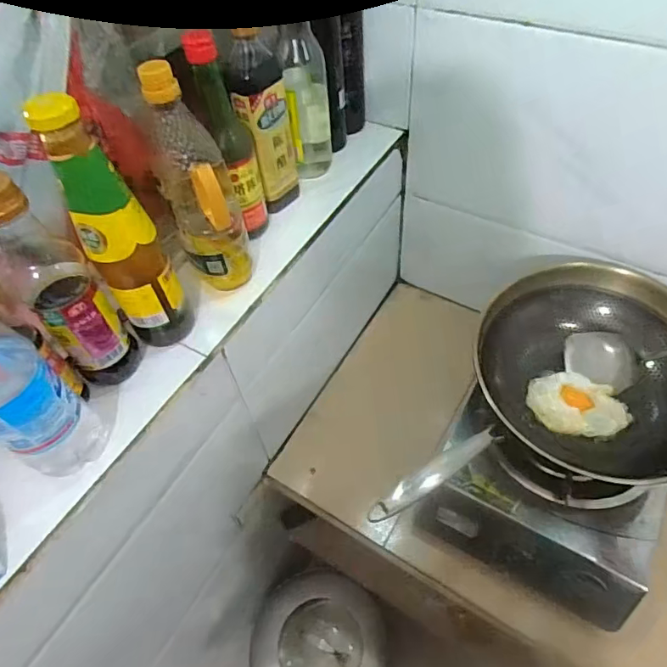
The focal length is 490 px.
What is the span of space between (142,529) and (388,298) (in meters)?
0.631

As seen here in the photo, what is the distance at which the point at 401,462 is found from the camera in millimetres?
884

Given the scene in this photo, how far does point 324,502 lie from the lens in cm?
81.5

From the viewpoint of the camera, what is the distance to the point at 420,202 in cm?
89.9

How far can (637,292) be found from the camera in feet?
2.216

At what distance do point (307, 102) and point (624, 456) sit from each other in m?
0.651

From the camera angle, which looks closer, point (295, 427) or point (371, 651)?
point (295, 427)

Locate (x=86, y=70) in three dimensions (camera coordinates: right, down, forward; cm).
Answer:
(-24.1, -25.7, 48.4)

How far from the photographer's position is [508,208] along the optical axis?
0.849 meters

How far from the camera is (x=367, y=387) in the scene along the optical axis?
91.9cm

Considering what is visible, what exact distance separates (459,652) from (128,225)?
117.7cm

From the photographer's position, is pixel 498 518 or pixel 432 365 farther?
pixel 432 365

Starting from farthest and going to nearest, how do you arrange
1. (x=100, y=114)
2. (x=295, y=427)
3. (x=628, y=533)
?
(x=295, y=427) → (x=628, y=533) → (x=100, y=114)

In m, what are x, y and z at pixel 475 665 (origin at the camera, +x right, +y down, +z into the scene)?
(0.321, 0.750, 1.117)

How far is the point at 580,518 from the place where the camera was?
65.4 centimetres

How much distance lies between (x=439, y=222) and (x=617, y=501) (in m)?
0.532

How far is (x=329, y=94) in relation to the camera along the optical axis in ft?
2.186

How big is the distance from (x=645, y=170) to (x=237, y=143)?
55.4cm

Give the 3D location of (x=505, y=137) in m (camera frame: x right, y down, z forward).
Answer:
(0.269, -0.308, 0.775)

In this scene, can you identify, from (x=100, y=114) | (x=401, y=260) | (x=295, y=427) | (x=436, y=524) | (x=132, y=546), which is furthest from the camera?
(x=401, y=260)

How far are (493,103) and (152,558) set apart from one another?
2.615 feet

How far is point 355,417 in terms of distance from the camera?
897mm
